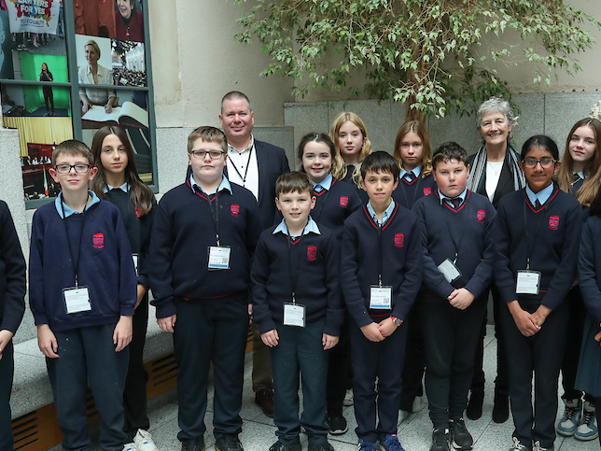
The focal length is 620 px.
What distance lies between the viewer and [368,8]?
4.70 metres

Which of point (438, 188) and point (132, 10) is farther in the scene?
point (132, 10)

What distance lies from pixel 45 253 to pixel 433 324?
1898 millimetres

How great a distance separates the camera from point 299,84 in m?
6.66

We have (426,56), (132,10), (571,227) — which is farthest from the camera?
(132,10)

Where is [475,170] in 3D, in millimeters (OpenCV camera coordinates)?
(1072, -336, 3692)

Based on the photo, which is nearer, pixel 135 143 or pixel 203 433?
pixel 203 433

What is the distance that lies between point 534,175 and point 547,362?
93 cm

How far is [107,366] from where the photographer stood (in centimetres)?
304

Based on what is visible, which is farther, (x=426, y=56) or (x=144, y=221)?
(x=426, y=56)

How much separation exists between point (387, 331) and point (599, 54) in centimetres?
394

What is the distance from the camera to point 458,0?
4.86 metres

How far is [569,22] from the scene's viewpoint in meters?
5.03

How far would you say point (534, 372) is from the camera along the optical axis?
316 centimetres

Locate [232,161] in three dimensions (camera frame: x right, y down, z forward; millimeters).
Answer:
(-381, -374, 3684)

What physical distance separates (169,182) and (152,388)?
2.31m

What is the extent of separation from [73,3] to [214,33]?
1.30 metres

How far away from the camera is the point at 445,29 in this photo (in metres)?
4.89

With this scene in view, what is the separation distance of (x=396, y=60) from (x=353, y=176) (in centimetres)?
201

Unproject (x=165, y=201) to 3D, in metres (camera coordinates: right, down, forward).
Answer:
(-0.66, -0.12, 3.22)

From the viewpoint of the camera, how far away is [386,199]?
308 centimetres

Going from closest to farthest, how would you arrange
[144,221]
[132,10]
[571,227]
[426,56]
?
1. [571,227]
2. [144,221]
3. [426,56]
4. [132,10]

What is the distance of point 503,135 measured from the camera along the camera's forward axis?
3.47 metres
